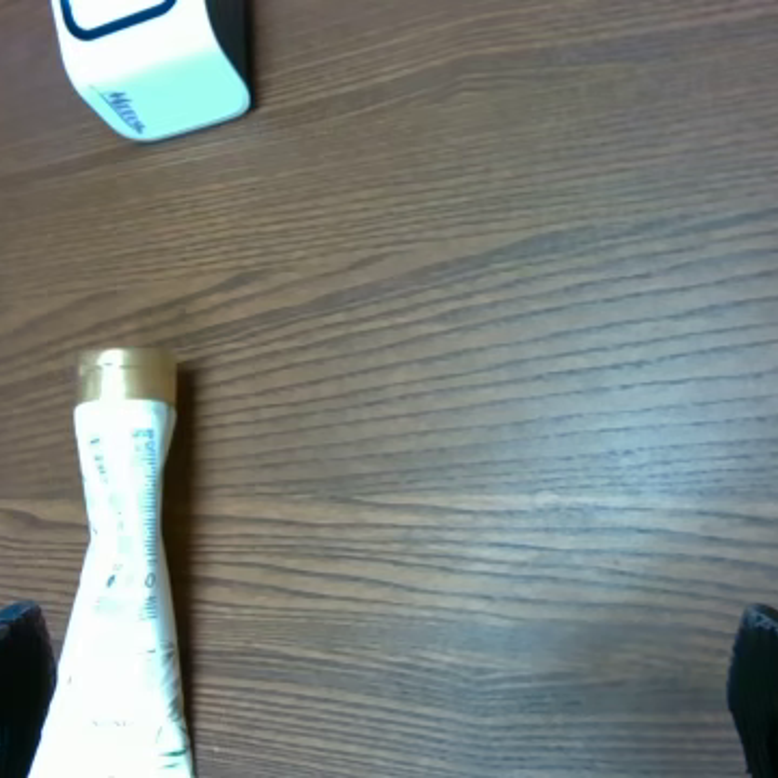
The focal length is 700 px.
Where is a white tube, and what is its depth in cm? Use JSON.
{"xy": [117, 725], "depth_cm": 30.9}
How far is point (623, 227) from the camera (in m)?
0.313
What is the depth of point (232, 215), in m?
0.387
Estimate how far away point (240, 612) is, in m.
0.338
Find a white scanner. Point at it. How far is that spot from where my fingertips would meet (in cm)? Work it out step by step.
Where the fingertips would meet: at (385, 643), depth ~ 9.5 cm
White scanner: at (156, 61), depth ~ 35.5 cm
Forward = object depth - fingertip depth = 35.5 - 9.5 = 26.0 cm
Right of the fingertips ~ -11.7 cm
Down from the fingertips ~ -20.0 cm
Distance = sqrt(forward**2 + right**2 + down**2) = sqrt(26.0**2 + (-11.7)**2 + (-20.0)**2) = 34.8 cm
